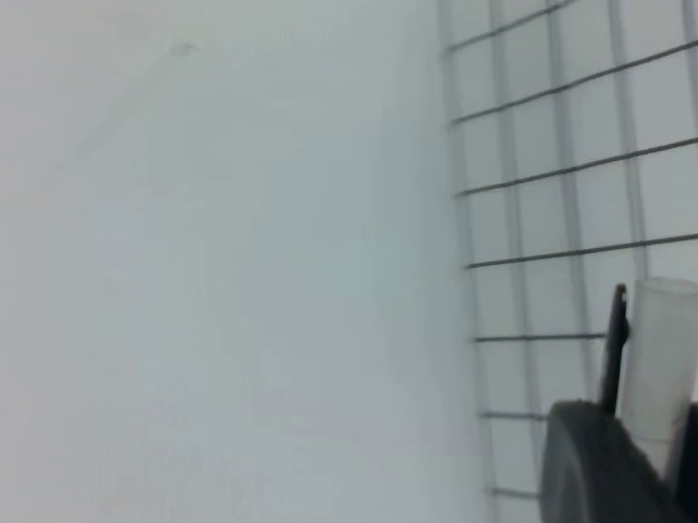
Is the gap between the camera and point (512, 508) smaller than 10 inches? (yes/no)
no
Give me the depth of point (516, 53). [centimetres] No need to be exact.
57 centimetres
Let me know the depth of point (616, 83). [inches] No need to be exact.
20 inches
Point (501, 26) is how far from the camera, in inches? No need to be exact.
23 inches
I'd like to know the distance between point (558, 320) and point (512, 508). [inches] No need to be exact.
6 inches
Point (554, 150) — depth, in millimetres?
536 millimetres
